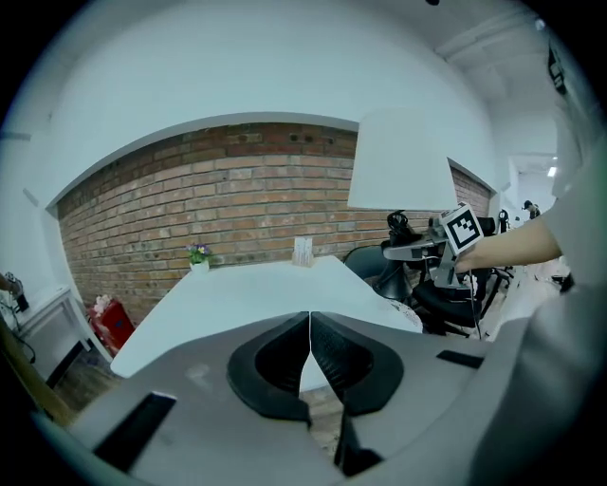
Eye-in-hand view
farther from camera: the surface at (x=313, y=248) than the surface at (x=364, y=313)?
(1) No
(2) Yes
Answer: (2) Yes
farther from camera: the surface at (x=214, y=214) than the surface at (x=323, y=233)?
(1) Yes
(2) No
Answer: (2) No
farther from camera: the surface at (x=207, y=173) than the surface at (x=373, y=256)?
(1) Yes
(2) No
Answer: (2) No
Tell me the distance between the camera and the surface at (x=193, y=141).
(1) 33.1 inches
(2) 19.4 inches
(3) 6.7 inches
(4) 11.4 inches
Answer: (2) 19.4 inches
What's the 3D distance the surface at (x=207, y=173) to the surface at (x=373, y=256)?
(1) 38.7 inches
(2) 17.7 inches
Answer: (1) 38.7 inches
